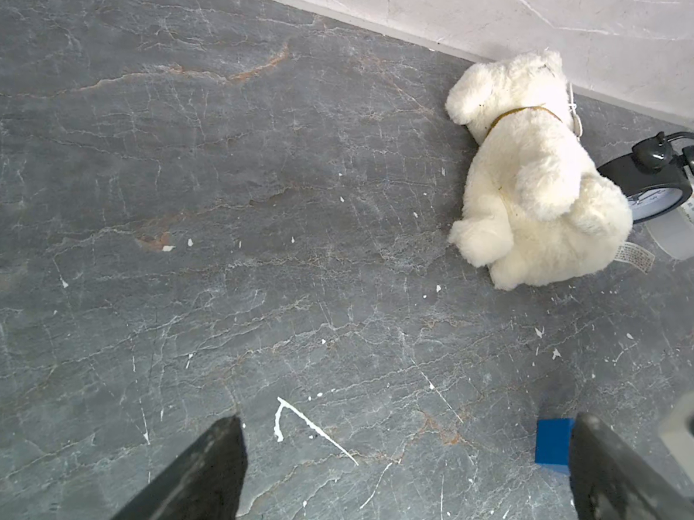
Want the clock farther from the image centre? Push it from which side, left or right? Left.
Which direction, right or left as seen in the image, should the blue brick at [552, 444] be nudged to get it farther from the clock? Left.
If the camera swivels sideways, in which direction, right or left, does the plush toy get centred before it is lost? Right.
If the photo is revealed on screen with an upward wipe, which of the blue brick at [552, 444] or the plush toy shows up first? The blue brick.
